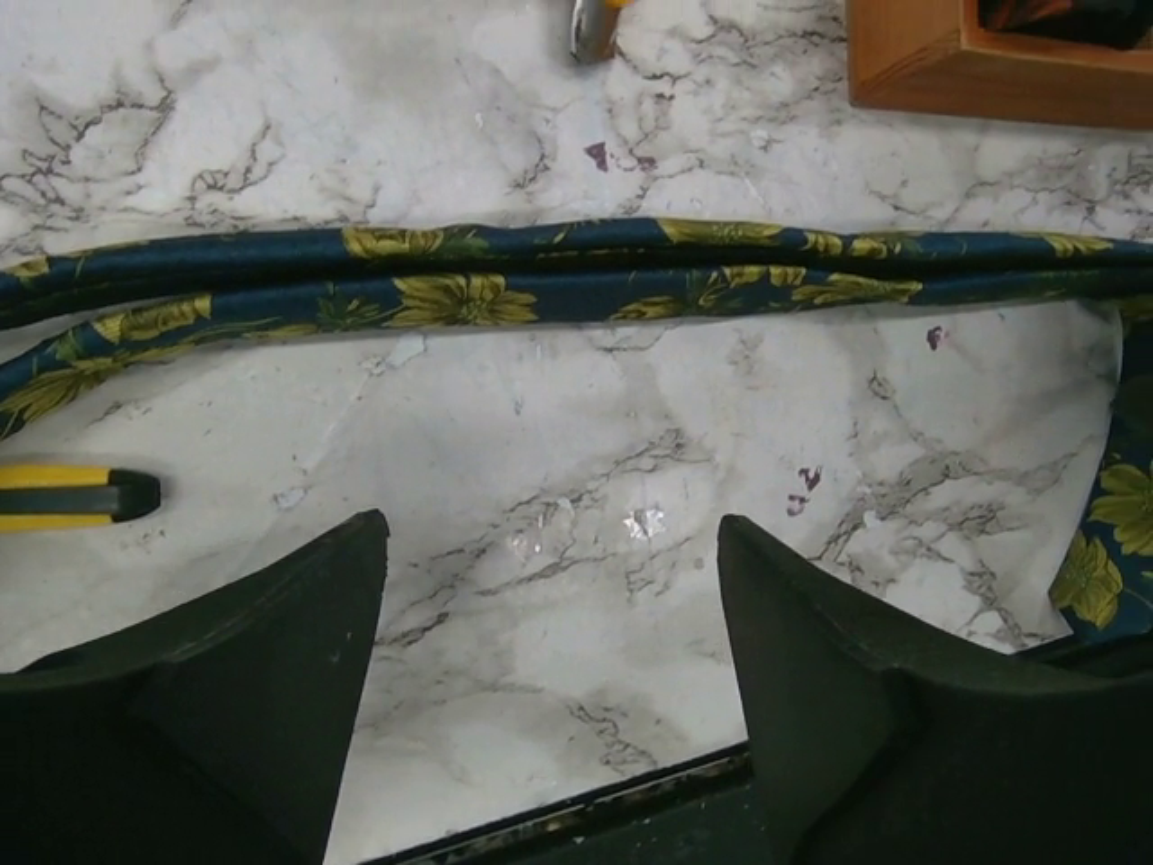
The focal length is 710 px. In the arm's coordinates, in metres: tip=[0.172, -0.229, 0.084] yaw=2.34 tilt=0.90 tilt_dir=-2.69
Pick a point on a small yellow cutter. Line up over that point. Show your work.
Small yellow cutter: at (42, 496)
Spot straight below the gripper: (474, 495)
Error right in the picture ≈ -0.109 m
Error up in the picture ≈ 0.005 m
Picture right, in the arm's axes = (cos(yaw), sin(yaw)) = (cos(2.34), sin(2.34)) = (-0.696, 0.718)
Picture up, in the arm's axes = (-sin(yaw), cos(yaw)) = (-0.718, -0.696)
Move = error right × picture right + error up × picture up = -0.109 × (-0.696, 0.718) + 0.005 × (-0.718, -0.696) = (0.072, -0.082) m
Target = tip + move = (0.172, -0.229) + (0.072, -0.082) = (0.244, -0.311) m
Distance to move = √(0.072² + (-0.082)²) = 0.109 m
Already lined up (within 0.02 m)? 0.109 ≥ 0.02, so no
